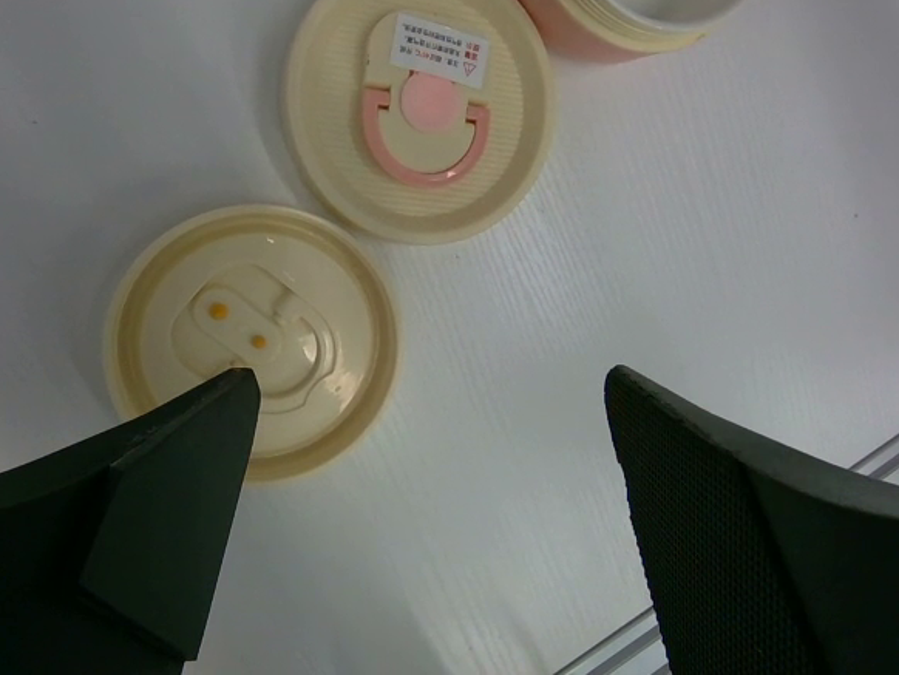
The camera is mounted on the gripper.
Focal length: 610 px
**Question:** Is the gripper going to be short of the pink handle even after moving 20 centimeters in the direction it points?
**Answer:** No.

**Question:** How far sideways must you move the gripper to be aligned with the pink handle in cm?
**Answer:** left by 2.1

